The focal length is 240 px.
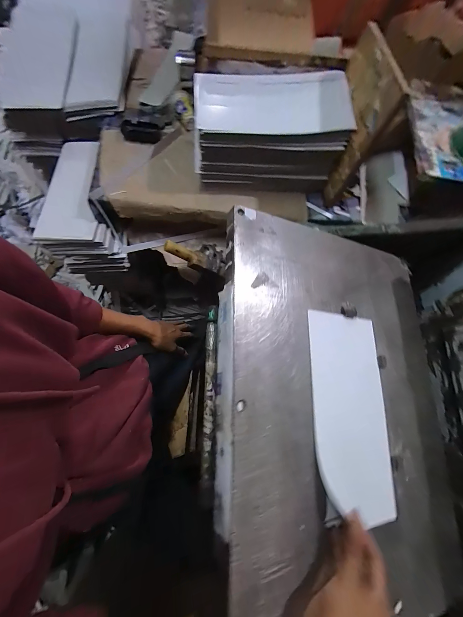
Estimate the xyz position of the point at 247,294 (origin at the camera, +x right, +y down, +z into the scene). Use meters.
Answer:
(0.027, -0.024, 0.413)

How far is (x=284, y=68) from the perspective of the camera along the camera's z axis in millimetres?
595

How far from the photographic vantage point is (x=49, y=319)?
0.952 feet

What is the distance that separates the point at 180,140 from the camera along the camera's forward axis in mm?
751

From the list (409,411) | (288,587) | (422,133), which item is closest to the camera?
(288,587)

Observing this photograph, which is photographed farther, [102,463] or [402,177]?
[402,177]

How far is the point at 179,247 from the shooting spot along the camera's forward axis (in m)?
0.64

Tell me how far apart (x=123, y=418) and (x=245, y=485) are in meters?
0.23

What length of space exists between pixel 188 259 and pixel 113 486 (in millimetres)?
515

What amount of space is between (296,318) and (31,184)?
5.672 feet

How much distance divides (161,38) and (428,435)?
2.61 m

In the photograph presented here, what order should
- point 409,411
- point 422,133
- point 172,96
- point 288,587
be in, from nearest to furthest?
point 288,587, point 409,411, point 422,133, point 172,96

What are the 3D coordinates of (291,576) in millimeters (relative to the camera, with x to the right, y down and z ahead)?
(83, 371, 331)

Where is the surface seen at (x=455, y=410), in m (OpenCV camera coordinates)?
(0.585, 0.267, 0.624)

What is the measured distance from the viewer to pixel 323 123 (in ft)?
2.40

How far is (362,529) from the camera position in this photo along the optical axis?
335 mm

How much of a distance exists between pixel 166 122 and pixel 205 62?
0.693 ft

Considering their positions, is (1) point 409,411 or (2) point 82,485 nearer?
(2) point 82,485

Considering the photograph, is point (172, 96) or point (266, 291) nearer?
point (266, 291)

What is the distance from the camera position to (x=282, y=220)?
48.3cm

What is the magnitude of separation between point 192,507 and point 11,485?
0.43 m

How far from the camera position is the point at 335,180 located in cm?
65.6

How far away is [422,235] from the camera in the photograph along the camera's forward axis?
58.6cm
